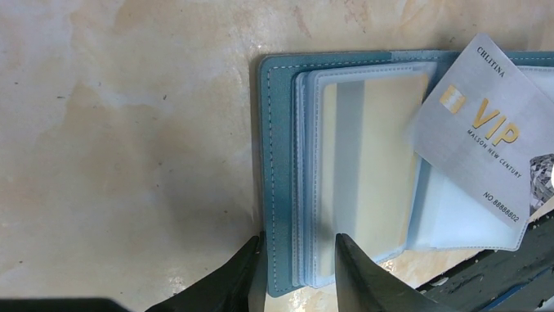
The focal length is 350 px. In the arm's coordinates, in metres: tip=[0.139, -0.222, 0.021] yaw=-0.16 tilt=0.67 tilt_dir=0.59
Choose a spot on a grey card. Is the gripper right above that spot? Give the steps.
Grey card: at (492, 130)
Spot straight below the gripper: (299, 242)
Gap right in the picture: about 0.092 m
Gap up in the picture: about 0.040 m
Picture right, in the arm's axes = (cos(yaw), sin(yaw)) = (cos(-0.16), sin(-0.16)) = (0.987, -0.159)
Picture up, in the arm's axes = (-sin(yaw), cos(yaw)) = (0.159, 0.987)
Move = gap right * picture right + gap up * picture up = 0.092 * (0.987, -0.159) + 0.040 * (0.159, 0.987) = (0.097, 0.025) m
Goal = tip + move = (0.139, -0.222) + (0.097, 0.025) = (0.236, -0.197) m
Length of the move = sqrt(0.097^2 + 0.025^2) = 0.100 m
Lined up (within 0.02 m)? 0.100 >= 0.02, so no
